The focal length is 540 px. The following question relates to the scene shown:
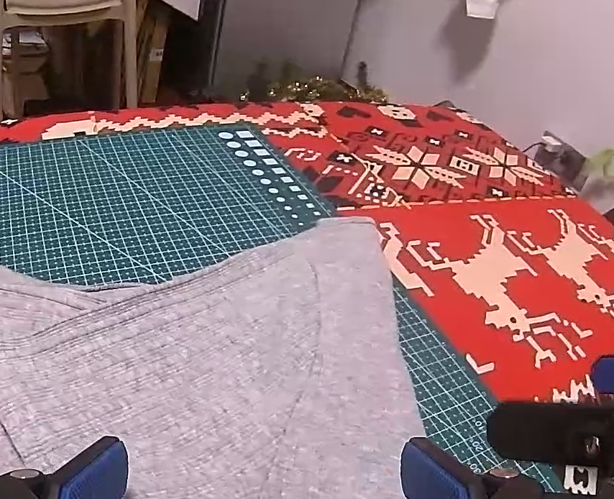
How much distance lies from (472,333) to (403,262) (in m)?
0.074

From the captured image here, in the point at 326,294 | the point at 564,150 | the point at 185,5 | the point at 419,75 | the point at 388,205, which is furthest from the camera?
the point at 419,75

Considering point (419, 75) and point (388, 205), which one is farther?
point (419, 75)

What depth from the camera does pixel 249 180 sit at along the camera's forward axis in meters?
0.418

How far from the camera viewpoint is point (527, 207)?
50.3cm

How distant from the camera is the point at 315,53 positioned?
1810mm

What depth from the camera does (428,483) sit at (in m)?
0.116

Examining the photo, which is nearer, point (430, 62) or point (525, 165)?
point (525, 165)

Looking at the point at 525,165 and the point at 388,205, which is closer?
the point at 388,205

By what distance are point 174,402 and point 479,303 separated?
0.746 ft

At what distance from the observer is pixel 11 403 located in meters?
0.186

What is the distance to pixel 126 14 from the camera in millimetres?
1134

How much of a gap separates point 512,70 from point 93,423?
1.512 meters

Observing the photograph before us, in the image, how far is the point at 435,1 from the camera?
1581mm

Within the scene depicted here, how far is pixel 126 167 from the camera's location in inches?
15.88

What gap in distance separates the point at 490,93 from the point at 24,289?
1518 mm

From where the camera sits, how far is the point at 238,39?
1.628 meters

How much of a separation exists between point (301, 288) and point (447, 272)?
0.140 m

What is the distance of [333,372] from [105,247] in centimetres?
16.8

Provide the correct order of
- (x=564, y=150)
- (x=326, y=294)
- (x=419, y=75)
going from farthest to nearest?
(x=419, y=75) → (x=564, y=150) → (x=326, y=294)

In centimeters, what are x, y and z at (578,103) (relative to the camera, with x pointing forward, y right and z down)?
(125.4, 71.4, -40.4)

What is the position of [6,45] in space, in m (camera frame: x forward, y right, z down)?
(1.348, -0.875, -0.645)

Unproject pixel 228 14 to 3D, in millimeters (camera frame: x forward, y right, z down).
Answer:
(1560, -232, -743)
